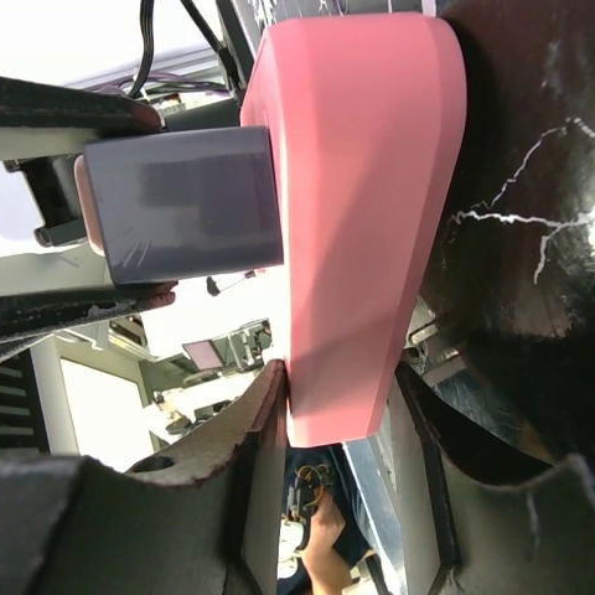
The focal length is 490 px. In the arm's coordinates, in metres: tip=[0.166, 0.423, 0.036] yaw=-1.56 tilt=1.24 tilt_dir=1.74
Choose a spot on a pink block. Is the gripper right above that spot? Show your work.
Pink block: pixel (360, 96)
Where the gripper would land: (425, 338)
Gap right in the image ≈ 0.001 m
Gap up in the image ≈ 0.093 m
Image right, in the arm's axes = (cos(yaw), sin(yaw)) = (cos(-1.56), sin(-1.56)) = (0.011, -1.000)
Image up, in the arm's axes = (-sin(yaw), cos(yaw)) = (1.000, 0.011)
Move = gap right × image right + gap up × image up = 0.001 × (0.011, -1.000) + 0.093 × (1.000, 0.011) = (0.093, 0.000) m
New position = tip + move = (0.166, 0.423) + (0.093, 0.000) = (0.259, 0.423) m
Length of the move = √(0.093² + 0.000²) = 0.093 m
Lined up (within 0.02 m)? 0.093 ≥ 0.02, so no
